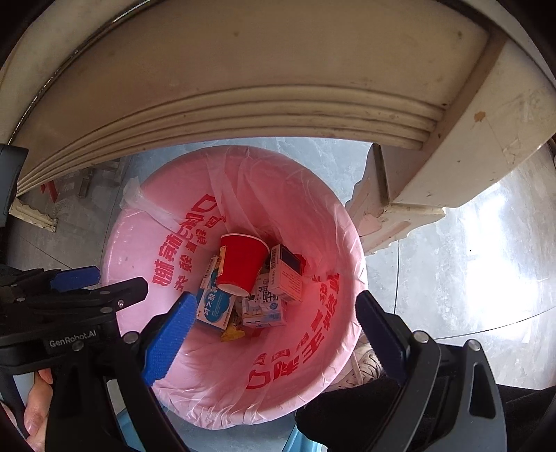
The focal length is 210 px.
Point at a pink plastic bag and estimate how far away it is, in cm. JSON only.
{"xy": [211, 192], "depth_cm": 24.2}
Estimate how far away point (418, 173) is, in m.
0.092
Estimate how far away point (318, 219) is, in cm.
18.8
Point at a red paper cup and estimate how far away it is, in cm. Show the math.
Pixel: (244, 253)
Endpoints: (238, 295), (246, 234)
Size in the image = sqrt((246 - 238)**2 + (295 - 234)**2) = 62 px
True size ~ 9.6 cm
Distance = focal length * true size / size in the image = 210 * 9.6 / 62 = 32.5 cm
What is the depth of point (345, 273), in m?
0.161
